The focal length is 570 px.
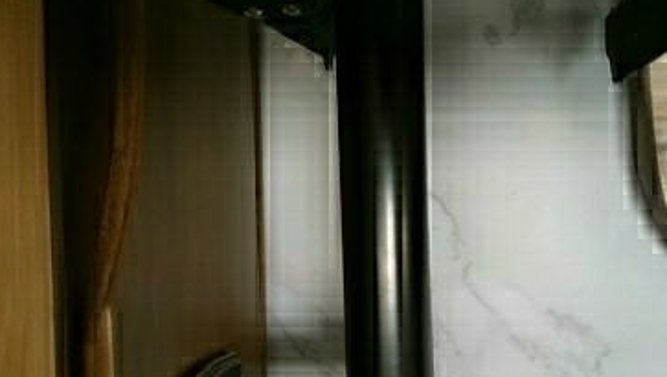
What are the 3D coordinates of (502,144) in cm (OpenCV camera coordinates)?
(6.2, -1.6, 20.4)

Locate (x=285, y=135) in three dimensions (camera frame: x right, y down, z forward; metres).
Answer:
(-0.018, -0.020, 0.215)

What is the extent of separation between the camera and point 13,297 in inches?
3.78

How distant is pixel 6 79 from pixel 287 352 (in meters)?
0.154

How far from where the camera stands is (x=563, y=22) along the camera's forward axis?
199 millimetres

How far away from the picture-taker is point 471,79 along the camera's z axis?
0.205 meters

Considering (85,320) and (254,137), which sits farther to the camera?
(254,137)

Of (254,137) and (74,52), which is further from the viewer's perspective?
(254,137)

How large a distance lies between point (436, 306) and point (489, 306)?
0.064 ft

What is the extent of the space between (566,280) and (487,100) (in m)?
0.071

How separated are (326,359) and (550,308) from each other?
86 millimetres

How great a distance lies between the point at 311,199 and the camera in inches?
8.48

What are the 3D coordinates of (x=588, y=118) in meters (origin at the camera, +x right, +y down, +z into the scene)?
(0.091, -0.025, 0.199)

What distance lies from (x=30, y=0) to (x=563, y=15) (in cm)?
17.1

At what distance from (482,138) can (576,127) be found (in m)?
0.033

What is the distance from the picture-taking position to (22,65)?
0.093 m

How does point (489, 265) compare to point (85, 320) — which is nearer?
point (85, 320)

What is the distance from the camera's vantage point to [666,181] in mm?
181

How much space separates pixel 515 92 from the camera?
7.98 inches

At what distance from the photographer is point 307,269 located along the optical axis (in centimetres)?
21.8

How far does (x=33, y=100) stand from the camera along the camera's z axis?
0.093 m
